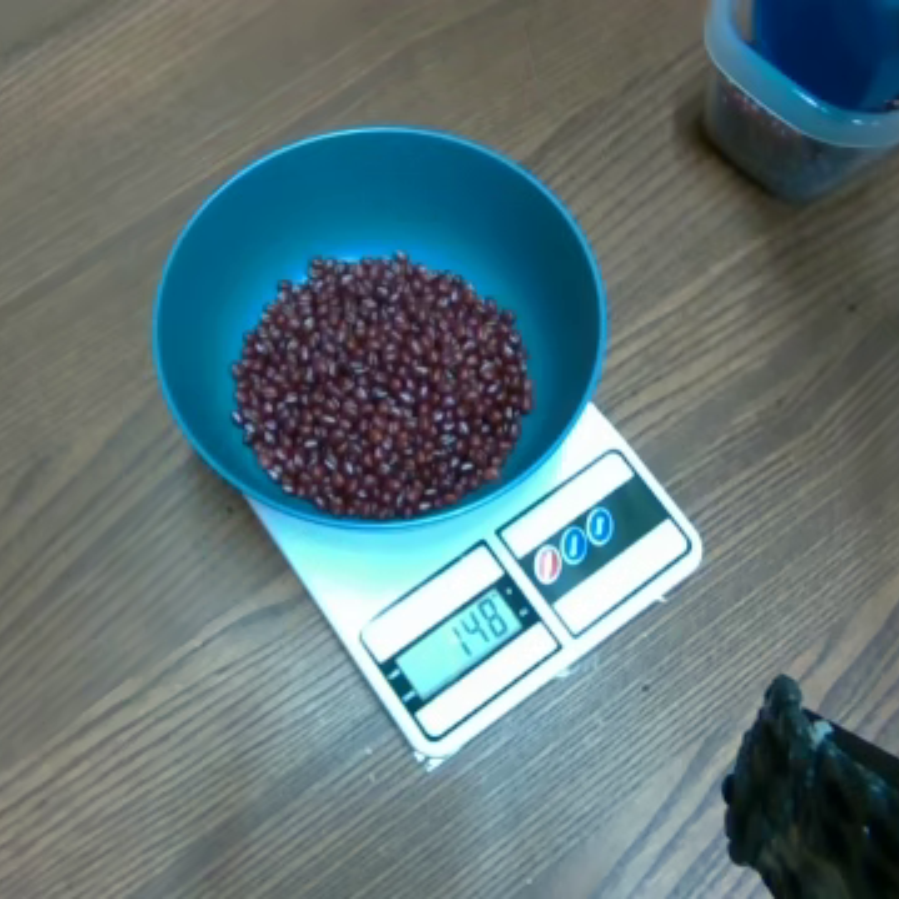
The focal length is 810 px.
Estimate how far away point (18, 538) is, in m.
0.384
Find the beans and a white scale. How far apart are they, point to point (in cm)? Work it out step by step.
Beans: pixel (380, 380), depth ≈ 33.9 cm
White scale: pixel (525, 613), depth ≈ 34.2 cm
Difference in the image plane ≈ 11.5 cm
Depth difference = 34.2 - 33.9 = 0.3 cm
Straight-line distance = sqrt(difference in the image plane^2 + depth difference^2) = sqrt(11.5^2 + 0.3^2) = 11.5 cm
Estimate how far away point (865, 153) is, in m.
0.383
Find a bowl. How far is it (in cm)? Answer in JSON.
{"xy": [218, 225], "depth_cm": 32.7}
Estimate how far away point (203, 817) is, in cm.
33.6
